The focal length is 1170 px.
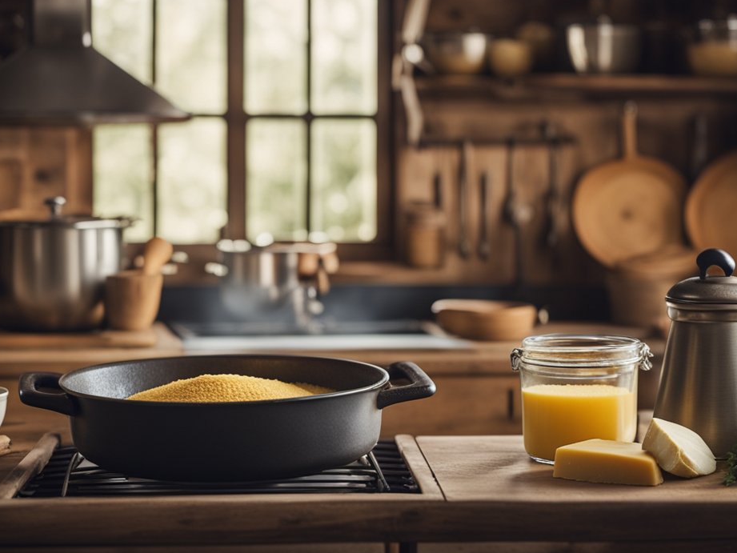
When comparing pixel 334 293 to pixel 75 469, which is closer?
pixel 75 469

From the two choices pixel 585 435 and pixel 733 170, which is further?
pixel 733 170

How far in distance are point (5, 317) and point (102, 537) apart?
2144mm

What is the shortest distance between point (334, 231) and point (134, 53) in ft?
2.99

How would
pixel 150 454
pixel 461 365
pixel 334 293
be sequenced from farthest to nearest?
pixel 334 293
pixel 461 365
pixel 150 454

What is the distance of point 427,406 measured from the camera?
10.5 feet

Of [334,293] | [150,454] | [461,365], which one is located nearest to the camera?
[150,454]

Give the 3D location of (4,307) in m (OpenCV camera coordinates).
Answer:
(-1.03, 0.09, 3.33)

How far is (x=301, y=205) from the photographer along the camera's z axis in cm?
405

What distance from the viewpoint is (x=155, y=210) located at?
13.2 feet

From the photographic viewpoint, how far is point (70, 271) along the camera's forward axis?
333 cm

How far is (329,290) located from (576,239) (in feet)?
2.92

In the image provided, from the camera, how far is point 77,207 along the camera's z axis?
397 centimetres

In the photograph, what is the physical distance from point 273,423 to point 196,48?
284cm

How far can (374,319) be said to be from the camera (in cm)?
400

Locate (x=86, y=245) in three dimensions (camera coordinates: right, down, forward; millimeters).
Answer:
(-796, -88, 3337)

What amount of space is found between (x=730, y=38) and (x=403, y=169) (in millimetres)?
1154

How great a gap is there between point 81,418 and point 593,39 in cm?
274

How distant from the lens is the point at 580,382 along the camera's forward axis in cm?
163

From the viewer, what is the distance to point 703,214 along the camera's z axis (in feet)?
13.2

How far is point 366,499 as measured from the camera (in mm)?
1378

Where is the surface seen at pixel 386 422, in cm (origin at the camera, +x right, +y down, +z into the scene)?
(5, 39, 314)

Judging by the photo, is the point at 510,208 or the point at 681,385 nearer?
the point at 681,385
